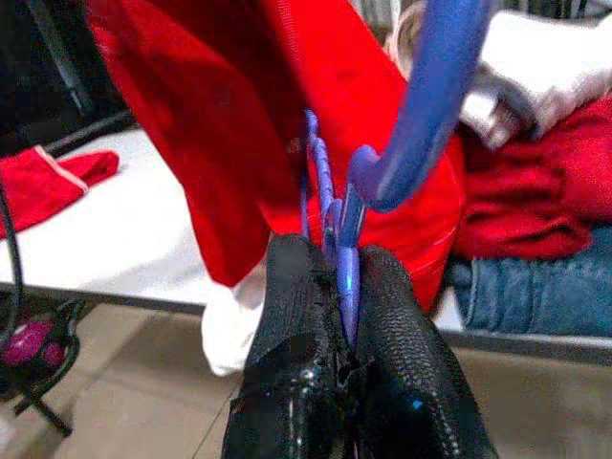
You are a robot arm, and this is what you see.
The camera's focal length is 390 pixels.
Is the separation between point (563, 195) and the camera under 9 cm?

No

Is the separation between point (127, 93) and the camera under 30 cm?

Yes

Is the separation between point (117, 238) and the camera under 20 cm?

No

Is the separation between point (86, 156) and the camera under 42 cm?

No

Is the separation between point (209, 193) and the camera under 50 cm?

Yes

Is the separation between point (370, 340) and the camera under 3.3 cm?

No

